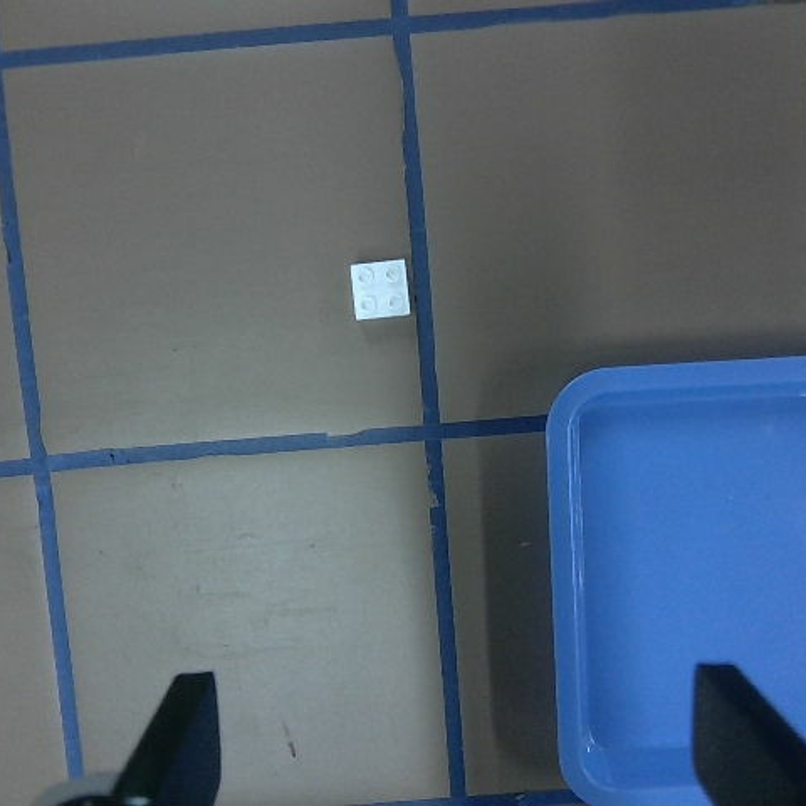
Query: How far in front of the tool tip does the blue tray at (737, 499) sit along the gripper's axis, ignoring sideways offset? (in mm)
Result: About 311 mm
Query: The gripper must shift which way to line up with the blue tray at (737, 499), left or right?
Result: Right
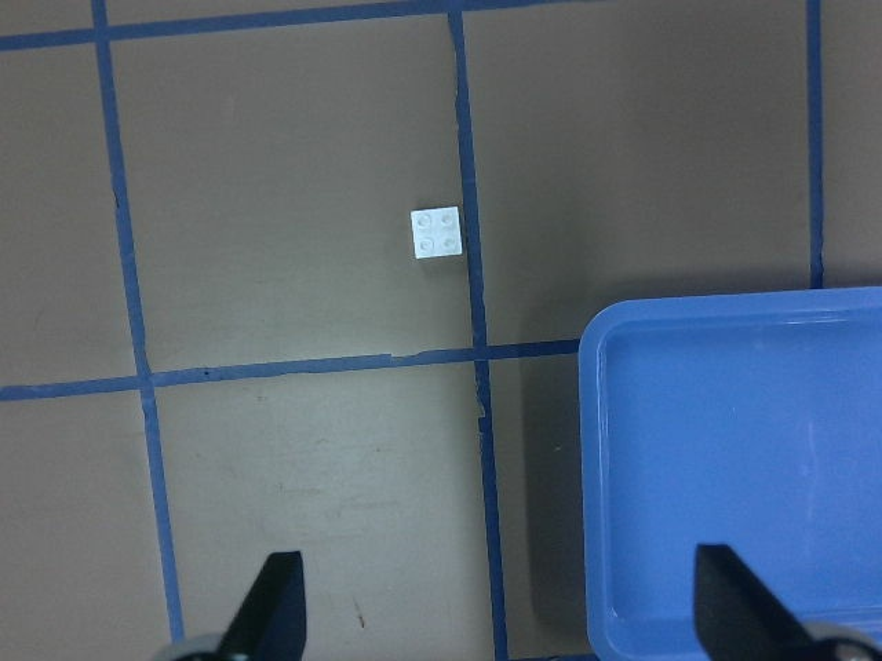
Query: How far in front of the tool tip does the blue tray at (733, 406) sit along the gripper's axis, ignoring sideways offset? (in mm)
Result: About 297 mm
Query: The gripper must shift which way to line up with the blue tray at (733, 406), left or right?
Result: Right
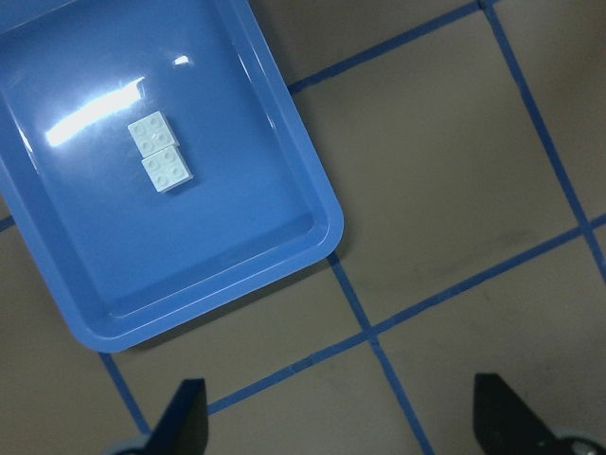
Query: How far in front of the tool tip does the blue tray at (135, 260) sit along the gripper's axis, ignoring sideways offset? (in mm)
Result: About 258 mm
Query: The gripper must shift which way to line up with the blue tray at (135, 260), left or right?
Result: Left
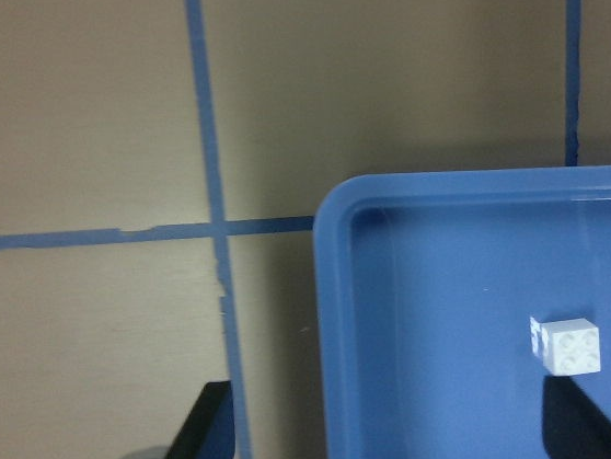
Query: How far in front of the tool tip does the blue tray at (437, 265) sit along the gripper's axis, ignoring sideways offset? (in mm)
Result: About 190 mm
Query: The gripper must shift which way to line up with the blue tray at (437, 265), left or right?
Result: Right
